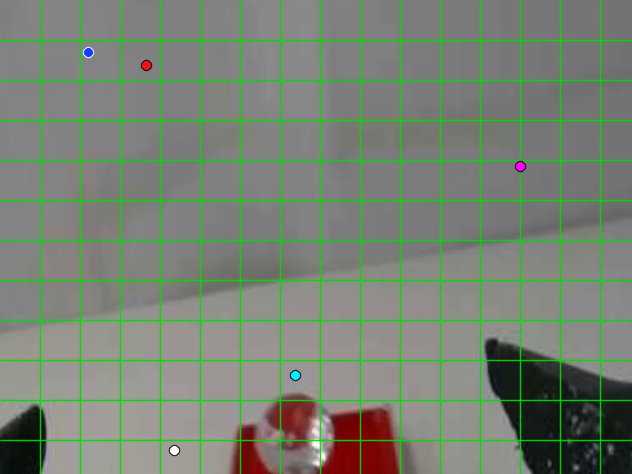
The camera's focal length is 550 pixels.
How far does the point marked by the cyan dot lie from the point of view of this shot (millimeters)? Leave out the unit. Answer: 376
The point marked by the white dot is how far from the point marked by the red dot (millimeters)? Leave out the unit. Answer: 246
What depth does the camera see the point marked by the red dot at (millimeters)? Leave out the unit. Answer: 446
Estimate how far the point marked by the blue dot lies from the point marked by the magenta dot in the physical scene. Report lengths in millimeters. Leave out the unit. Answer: 364
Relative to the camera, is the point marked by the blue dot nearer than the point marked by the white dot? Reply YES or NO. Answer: NO
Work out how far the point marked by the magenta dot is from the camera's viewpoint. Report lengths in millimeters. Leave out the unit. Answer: 481
